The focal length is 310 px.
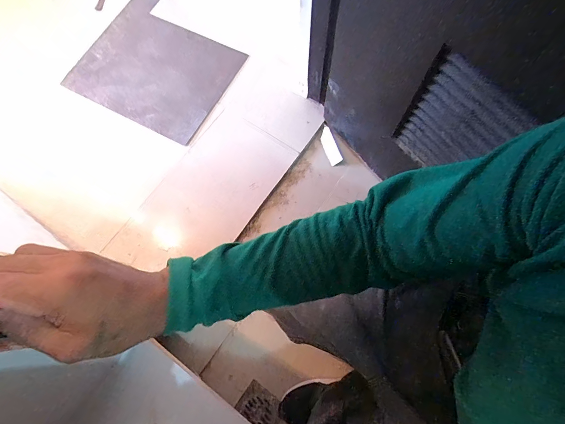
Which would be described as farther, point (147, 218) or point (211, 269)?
point (147, 218)

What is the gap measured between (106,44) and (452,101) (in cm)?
110.3

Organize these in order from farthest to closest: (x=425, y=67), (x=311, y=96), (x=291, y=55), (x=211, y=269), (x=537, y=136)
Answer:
(x=311, y=96)
(x=291, y=55)
(x=425, y=67)
(x=211, y=269)
(x=537, y=136)

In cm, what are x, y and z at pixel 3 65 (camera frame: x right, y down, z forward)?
(-91.2, -48.0, 100.9)

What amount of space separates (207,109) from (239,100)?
0.112m

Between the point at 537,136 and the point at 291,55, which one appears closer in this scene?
the point at 537,136

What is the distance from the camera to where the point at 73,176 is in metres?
0.927

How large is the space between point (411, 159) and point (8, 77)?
4.115ft

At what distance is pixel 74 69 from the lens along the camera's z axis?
1.003 metres

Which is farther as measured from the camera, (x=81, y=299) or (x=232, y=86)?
(x=232, y=86)

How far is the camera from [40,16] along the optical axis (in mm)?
1087

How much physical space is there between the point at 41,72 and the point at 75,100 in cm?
15.4

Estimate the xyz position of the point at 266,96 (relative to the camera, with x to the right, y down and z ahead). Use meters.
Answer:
(-0.048, -0.346, 0.927)

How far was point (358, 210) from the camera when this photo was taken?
325mm

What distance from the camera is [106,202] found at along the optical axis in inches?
34.97

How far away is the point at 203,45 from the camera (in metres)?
1.017

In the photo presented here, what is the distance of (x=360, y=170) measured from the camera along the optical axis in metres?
0.860

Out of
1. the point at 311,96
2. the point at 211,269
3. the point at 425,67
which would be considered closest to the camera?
the point at 211,269

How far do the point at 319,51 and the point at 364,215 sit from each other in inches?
23.64

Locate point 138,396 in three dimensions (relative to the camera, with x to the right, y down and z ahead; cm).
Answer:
(-24.4, 31.3, 52.4)

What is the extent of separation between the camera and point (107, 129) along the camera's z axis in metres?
0.966

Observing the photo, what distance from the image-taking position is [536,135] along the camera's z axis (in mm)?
219

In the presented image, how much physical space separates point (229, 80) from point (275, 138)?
280mm
